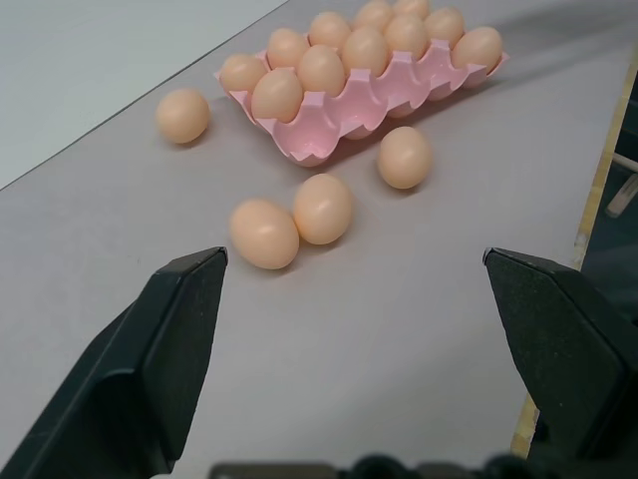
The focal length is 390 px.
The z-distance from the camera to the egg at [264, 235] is 22.4 centimeters.
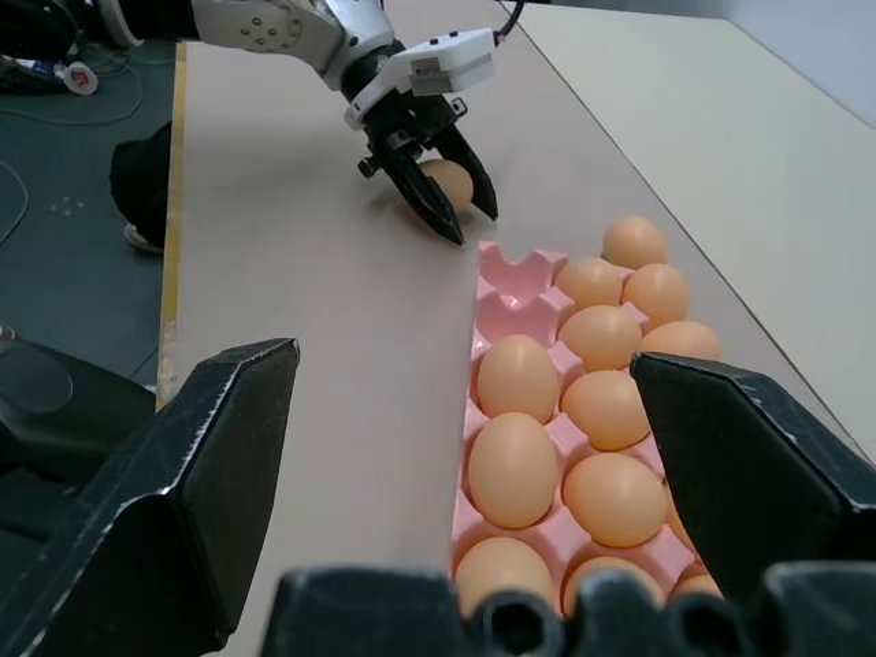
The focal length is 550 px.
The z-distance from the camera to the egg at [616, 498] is 22.1 centimeters.
